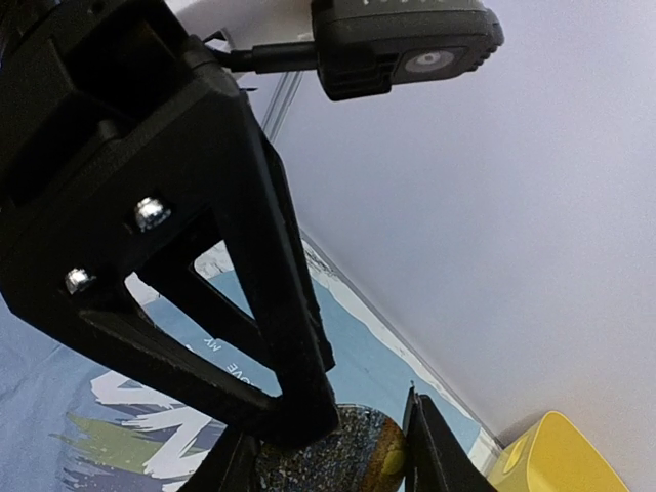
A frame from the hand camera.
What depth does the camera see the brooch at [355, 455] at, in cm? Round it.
~8 cm.
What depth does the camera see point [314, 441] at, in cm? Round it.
~8 cm.
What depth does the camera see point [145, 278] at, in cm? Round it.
~11 cm.
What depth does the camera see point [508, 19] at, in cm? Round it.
~41 cm.
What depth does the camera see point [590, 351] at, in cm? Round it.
~40 cm.
